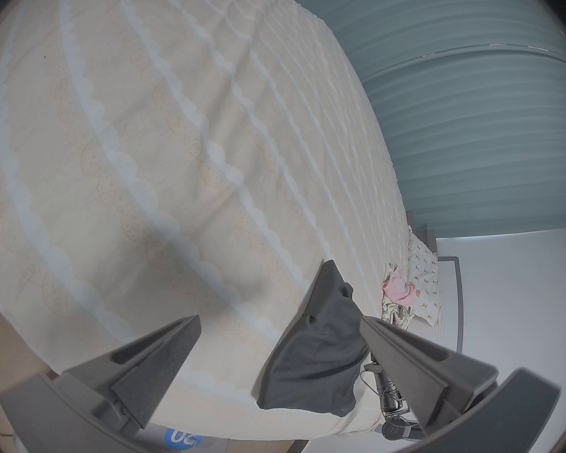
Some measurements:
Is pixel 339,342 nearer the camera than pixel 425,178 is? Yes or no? Yes
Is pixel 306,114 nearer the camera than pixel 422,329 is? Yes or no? Yes
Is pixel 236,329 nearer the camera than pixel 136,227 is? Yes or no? No
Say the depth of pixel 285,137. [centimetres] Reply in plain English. Roughly 22.1 centimeters.
